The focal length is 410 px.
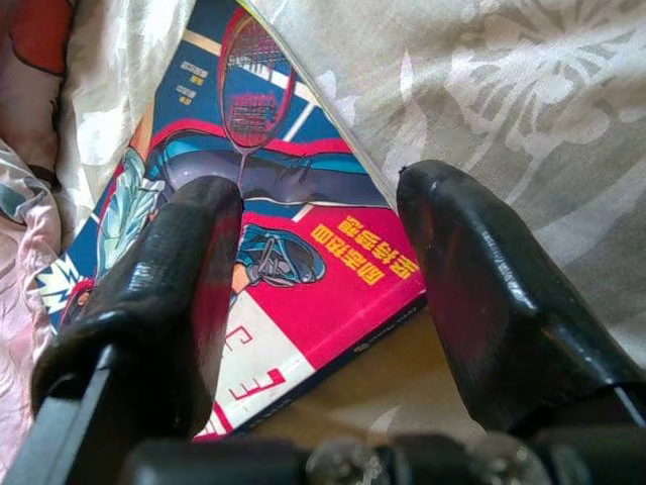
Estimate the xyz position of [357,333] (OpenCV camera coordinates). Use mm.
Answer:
(12, 28, 119)

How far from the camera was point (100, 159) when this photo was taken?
11.24 inches

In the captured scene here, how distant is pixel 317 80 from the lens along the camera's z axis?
147 millimetres

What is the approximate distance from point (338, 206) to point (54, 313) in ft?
0.653

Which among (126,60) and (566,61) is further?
(126,60)

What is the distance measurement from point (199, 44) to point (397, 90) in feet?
0.345

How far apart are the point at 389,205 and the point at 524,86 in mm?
49

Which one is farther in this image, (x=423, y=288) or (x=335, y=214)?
(x=335, y=214)

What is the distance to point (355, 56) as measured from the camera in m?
0.141

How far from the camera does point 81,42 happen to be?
1.168ft

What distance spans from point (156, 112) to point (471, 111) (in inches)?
6.28

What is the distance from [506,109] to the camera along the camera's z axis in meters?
0.110

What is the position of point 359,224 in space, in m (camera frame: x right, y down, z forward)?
(0.013, -0.005, 0.125)

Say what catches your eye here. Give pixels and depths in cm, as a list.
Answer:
- book (294, 254): 13.8 cm

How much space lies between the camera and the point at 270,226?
0.145 meters

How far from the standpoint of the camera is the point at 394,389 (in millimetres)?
120

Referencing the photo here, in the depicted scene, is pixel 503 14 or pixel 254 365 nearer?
pixel 503 14

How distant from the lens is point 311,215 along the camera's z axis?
5.37 inches
